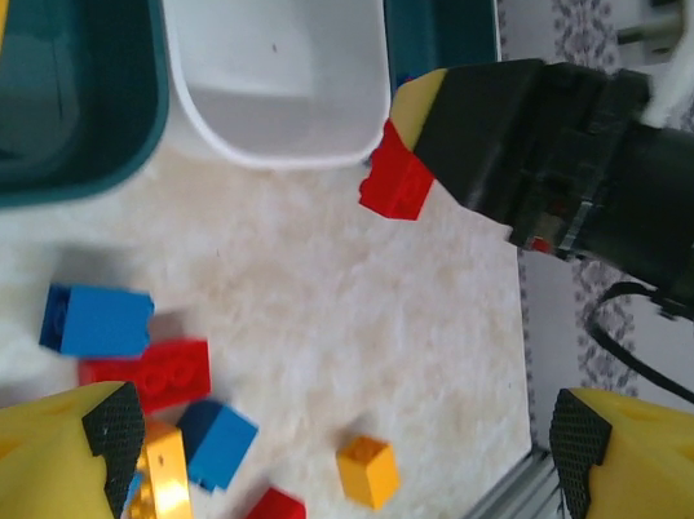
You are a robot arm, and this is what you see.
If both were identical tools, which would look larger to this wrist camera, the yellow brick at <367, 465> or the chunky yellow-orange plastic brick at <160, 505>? the chunky yellow-orange plastic brick
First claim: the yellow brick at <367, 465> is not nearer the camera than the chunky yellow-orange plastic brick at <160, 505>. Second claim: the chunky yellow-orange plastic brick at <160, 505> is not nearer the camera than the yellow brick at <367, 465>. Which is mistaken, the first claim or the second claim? the second claim
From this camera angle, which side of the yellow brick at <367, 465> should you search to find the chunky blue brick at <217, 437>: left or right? left
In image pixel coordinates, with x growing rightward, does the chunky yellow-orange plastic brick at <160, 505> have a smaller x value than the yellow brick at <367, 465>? yes
